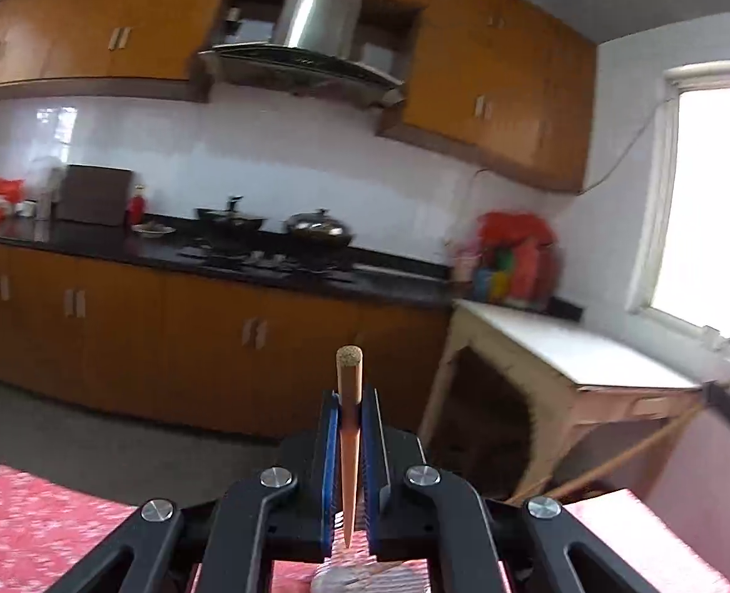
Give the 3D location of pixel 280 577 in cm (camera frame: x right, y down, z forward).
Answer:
(-9.9, 33.7, 36.7)

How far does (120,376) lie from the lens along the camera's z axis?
1.311m

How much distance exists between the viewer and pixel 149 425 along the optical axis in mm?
1424

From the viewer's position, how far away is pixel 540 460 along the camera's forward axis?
0.877 meters

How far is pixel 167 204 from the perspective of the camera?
1.704m

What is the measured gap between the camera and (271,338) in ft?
4.673

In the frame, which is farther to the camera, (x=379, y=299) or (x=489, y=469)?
(x=379, y=299)

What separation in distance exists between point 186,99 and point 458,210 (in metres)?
1.558

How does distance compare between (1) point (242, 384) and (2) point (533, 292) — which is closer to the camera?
(1) point (242, 384)

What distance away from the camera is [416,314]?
1542 mm

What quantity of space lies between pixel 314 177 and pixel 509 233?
1.049 metres

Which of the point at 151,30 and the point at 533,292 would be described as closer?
the point at 151,30

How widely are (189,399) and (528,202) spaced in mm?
2120

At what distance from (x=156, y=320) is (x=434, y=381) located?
1171mm

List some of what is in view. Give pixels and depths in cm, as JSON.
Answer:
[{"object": "basket", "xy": [365, 587], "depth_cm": 37.1}]

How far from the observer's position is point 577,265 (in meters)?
1.844

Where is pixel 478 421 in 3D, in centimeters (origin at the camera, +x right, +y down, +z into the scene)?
(40.7, 44.2, 128.8)

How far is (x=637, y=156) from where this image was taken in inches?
56.90
